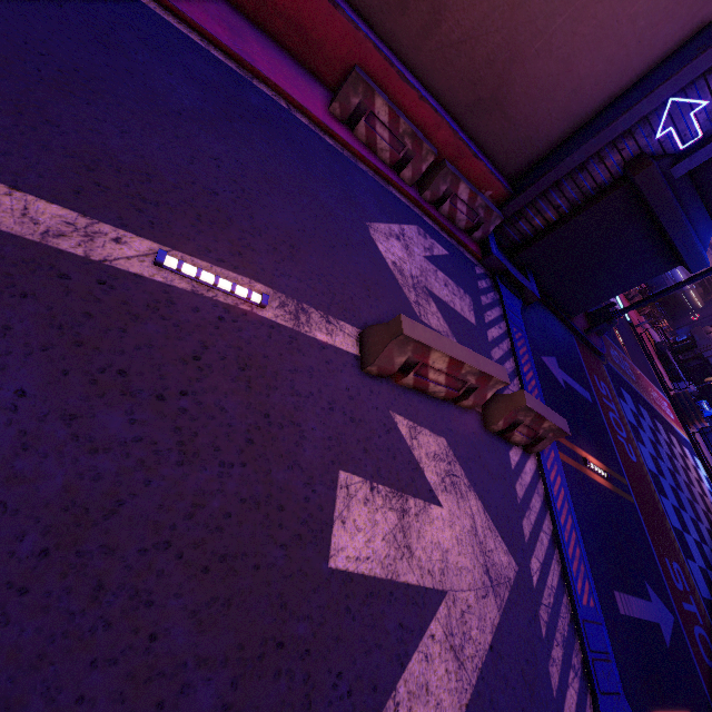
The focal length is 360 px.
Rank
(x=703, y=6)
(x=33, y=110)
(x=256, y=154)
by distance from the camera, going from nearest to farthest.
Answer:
(x=33, y=110)
(x=256, y=154)
(x=703, y=6)

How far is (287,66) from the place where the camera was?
282 inches

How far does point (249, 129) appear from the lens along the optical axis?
5.59 meters

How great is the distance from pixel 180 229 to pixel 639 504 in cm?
1258

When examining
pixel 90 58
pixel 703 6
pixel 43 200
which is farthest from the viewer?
pixel 703 6

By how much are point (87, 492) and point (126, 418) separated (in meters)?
0.56

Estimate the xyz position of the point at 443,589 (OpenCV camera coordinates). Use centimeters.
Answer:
(100, 267, 408)

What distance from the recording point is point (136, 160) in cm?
392

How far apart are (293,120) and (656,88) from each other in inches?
313

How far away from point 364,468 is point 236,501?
1539mm

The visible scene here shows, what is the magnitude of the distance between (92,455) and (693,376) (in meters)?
34.7

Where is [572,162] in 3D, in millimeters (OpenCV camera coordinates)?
(5527, -4931, 9094)

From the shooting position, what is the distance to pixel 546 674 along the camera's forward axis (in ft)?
15.0

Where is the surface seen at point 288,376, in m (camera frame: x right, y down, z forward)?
(-0.75, 0.23, 3.98)

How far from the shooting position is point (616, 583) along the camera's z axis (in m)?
6.89

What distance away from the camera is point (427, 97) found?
8320 mm

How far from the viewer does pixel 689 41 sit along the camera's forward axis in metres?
7.64

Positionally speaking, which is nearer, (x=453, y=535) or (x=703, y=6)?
(x=453, y=535)

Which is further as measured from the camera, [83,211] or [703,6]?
[703,6]

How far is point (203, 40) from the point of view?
5832 millimetres

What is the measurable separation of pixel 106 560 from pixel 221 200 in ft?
13.0

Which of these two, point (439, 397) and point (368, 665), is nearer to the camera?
point (368, 665)

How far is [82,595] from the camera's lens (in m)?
2.22
